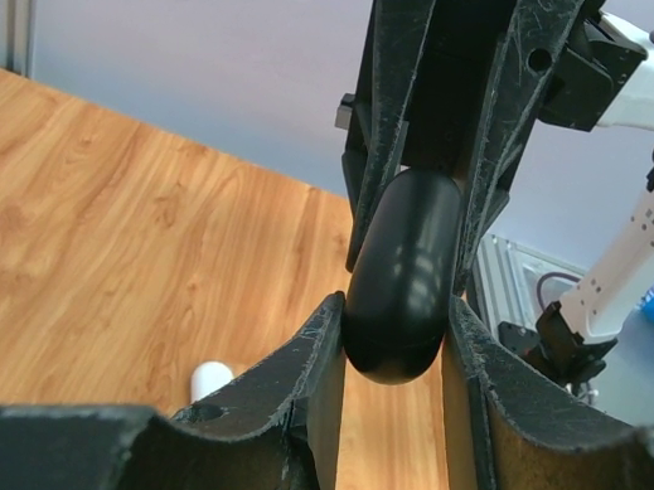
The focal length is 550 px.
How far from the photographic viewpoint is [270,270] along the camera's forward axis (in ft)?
2.274

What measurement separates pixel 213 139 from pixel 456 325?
0.794m

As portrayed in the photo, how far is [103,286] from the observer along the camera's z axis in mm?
592

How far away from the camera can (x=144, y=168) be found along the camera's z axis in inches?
29.12

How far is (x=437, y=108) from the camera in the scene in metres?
0.210

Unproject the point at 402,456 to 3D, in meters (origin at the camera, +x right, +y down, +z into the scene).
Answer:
(0.081, 0.225, 0.574)

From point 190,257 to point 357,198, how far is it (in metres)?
0.494

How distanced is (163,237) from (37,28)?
36.3 cm

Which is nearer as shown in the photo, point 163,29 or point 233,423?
point 233,423

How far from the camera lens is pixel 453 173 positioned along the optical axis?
22.0cm

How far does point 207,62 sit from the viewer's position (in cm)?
78.5

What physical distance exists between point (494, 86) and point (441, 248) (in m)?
0.070

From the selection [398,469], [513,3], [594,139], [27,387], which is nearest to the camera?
[513,3]

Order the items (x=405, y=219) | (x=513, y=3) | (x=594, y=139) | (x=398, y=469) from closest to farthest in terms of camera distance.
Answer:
(x=405, y=219)
(x=513, y=3)
(x=398, y=469)
(x=594, y=139)

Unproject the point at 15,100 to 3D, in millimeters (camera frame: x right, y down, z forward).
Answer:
(-388, -183, 737)

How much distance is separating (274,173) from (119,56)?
263 mm

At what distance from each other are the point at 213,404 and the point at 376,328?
0.047m

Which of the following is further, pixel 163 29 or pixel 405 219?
pixel 163 29

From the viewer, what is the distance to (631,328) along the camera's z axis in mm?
901

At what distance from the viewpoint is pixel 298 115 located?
0.821 m

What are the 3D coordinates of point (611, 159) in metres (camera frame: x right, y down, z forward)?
(0.459, -0.139, 0.825)

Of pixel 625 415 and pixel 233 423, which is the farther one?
pixel 625 415

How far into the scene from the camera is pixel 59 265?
592mm
